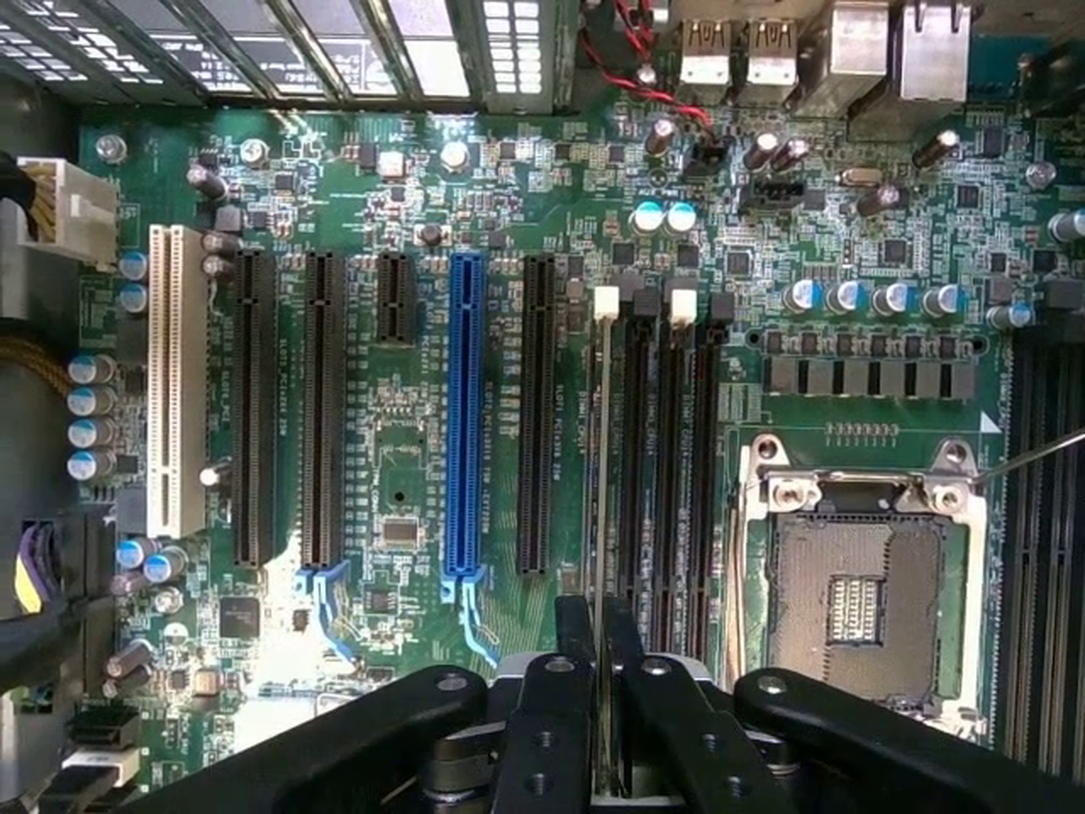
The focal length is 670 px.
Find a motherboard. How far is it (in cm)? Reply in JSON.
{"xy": [458, 372], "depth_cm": 18.6}
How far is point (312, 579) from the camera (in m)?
0.185
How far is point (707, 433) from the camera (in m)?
0.194
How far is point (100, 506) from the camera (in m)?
0.191
